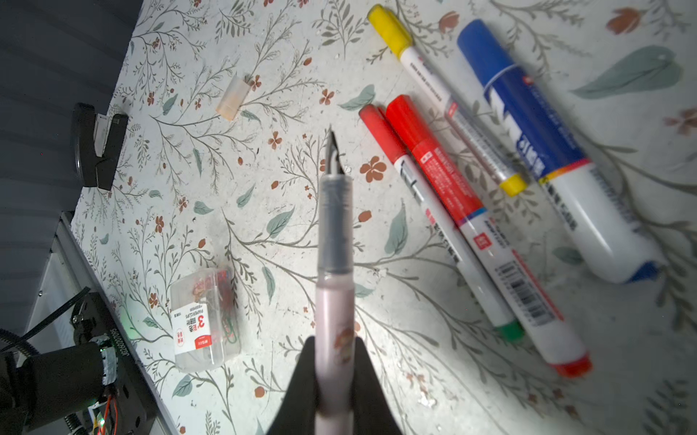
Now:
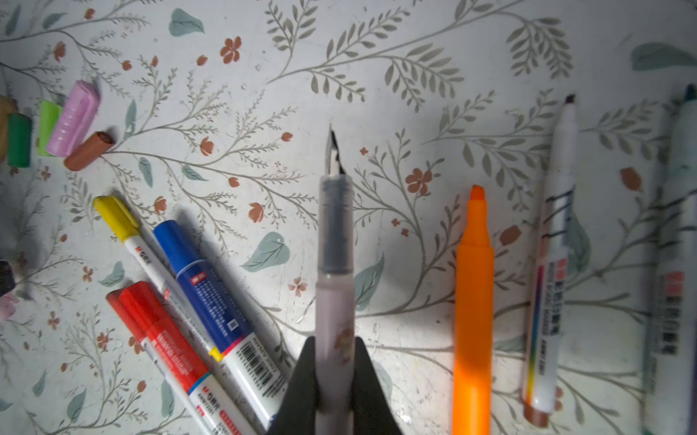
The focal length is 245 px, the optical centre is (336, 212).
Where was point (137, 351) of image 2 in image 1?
[369, 180]
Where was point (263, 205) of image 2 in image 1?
[643, 10]
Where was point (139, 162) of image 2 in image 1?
out of view
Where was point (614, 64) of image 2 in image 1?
out of view
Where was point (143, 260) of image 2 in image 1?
[426, 70]
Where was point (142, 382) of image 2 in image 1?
[366, 212]
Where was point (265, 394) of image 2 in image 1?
[630, 232]
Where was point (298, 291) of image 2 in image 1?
[686, 128]
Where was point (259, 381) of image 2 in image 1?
[620, 215]
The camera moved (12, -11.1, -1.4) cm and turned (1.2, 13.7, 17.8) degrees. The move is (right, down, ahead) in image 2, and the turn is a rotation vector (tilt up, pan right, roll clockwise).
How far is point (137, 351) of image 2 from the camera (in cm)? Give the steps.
Same point in image 1: (369, 180)
Lens distortion: small, but non-square pixels can throw off triangulation
Estimated depth ≈ 17.6 cm
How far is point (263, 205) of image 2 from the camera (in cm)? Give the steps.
Same point in image 1: (643, 10)
Lens distortion: small, but non-square pixels can throw off triangulation
Estimated depth ≈ 15.0 cm
